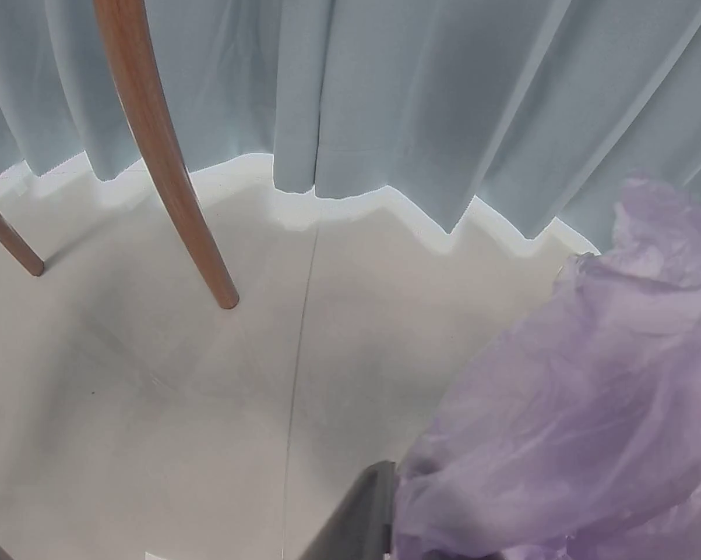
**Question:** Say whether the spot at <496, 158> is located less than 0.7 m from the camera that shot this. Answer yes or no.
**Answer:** yes

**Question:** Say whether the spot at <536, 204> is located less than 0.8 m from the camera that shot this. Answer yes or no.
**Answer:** yes

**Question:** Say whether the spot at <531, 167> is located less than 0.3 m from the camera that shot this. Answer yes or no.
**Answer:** no

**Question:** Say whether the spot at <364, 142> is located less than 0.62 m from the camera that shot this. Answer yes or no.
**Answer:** yes

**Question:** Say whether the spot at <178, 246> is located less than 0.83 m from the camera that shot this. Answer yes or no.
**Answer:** yes

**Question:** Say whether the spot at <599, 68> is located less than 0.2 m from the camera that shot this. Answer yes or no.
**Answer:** no

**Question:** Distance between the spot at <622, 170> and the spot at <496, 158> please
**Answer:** 0.248 m

